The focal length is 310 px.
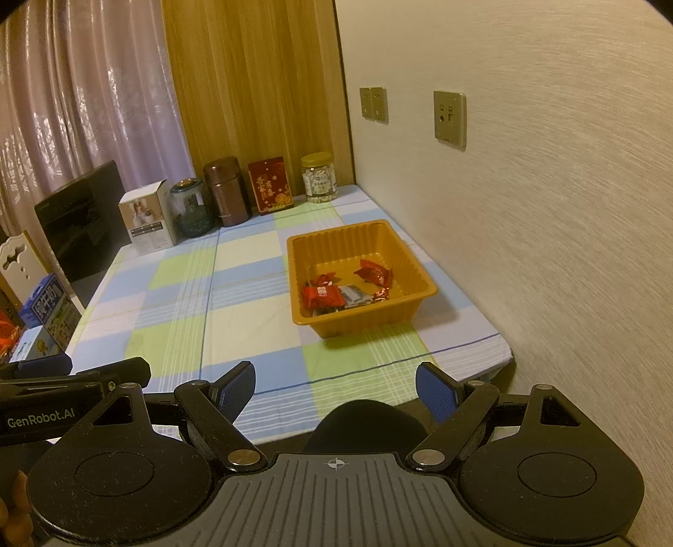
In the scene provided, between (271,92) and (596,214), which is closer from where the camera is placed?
(596,214)

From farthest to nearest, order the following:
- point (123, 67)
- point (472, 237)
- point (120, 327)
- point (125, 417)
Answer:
point (123, 67), point (120, 327), point (472, 237), point (125, 417)

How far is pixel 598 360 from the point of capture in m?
0.253

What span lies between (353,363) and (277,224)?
0.539m

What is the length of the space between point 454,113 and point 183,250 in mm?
761

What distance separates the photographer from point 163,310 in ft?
2.014

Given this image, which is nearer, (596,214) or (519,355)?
(596,214)

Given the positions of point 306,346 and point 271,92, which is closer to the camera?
point 306,346

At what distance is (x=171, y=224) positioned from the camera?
84.1 cm

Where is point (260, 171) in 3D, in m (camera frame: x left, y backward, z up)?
(0.211, -0.838, 0.342)

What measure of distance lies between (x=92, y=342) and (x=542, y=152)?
2.840 ft

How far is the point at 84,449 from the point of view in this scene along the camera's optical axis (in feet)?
0.154

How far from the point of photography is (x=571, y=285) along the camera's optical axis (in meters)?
0.283

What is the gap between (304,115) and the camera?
2.820ft

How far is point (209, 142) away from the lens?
2.720 feet

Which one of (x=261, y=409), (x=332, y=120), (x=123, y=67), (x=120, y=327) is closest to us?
(x=261, y=409)

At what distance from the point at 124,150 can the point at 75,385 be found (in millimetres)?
1892

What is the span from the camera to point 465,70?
13.17 inches

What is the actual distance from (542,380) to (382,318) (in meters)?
0.260

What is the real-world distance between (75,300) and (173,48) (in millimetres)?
1043

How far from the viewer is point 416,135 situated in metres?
0.544

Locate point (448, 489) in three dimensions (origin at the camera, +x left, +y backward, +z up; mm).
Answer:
(-21, -47, -36)

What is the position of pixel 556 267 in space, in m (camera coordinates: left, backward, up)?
(-0.260, -0.302, 0.028)
